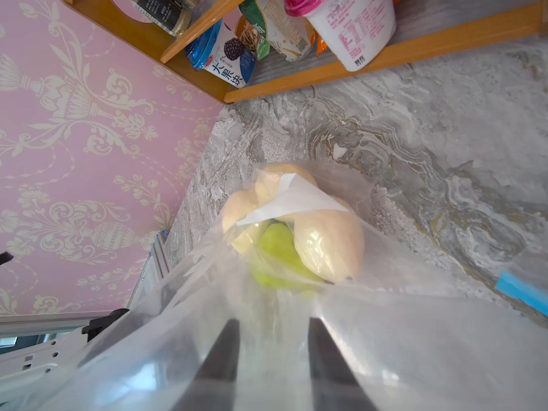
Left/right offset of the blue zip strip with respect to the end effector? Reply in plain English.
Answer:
From here, 6.3 inches to the right.
